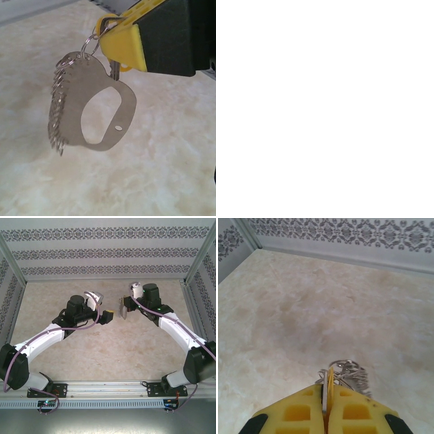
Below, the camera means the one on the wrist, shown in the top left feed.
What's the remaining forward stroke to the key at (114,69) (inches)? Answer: approx. 3.9 in
